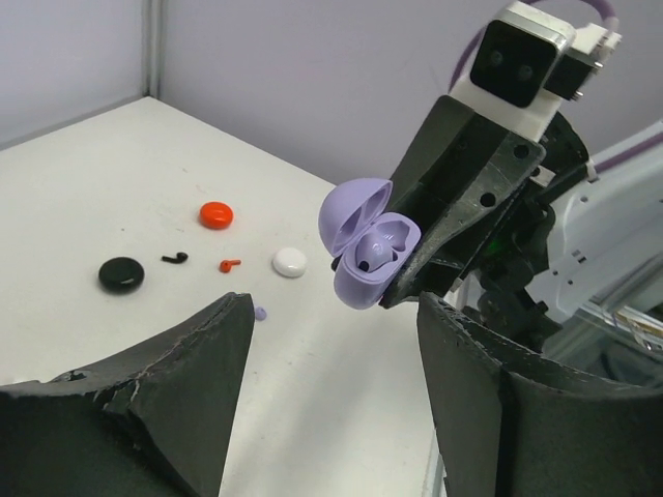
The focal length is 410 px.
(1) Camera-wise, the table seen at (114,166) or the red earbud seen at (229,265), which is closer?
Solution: The red earbud
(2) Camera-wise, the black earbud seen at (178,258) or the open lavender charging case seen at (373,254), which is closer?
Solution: The open lavender charging case
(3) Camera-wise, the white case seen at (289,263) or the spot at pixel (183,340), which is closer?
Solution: The spot at pixel (183,340)
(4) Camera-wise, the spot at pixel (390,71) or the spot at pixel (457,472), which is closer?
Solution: The spot at pixel (457,472)
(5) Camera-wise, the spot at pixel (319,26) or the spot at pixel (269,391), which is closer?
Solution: The spot at pixel (269,391)
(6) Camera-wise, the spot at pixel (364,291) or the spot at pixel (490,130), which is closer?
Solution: The spot at pixel (364,291)
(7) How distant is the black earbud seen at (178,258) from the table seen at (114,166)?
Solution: 22 centimeters
